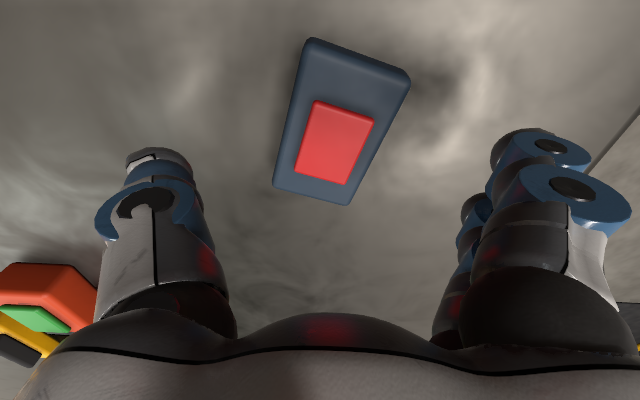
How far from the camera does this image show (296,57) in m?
0.12

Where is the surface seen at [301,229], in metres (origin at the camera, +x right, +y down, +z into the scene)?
(-0.014, 0.023, 0.203)

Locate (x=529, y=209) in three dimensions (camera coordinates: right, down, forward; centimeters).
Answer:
(4.9, 0.2, 6.1)

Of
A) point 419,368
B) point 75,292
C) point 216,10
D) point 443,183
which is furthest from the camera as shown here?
point 75,292

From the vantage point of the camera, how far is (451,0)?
0.11 m

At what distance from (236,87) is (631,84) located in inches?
7.58

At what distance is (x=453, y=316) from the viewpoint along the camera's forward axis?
7.5cm

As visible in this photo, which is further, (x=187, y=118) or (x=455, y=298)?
(x=187, y=118)

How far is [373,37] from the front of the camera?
0.12 m

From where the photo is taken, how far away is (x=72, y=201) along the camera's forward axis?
0.631 feet

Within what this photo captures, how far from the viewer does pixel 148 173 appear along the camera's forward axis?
92mm

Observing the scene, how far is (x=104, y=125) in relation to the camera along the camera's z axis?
151 millimetres

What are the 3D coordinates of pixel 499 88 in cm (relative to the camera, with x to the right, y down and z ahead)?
(8.9, -5.5, 12.9)

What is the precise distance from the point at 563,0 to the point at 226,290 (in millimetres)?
166

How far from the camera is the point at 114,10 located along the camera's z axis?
114mm

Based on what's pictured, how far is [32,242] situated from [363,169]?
29.1 centimetres

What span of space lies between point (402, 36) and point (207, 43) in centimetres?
8.9

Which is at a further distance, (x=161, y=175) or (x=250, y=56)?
(x=250, y=56)

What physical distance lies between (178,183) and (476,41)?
13.6 centimetres

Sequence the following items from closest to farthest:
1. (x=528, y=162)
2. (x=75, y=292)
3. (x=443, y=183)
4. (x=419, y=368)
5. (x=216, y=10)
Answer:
(x=419, y=368), (x=528, y=162), (x=216, y=10), (x=443, y=183), (x=75, y=292)

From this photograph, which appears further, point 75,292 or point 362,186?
point 75,292

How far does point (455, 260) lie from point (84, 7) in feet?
0.91

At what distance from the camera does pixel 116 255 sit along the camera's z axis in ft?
0.21
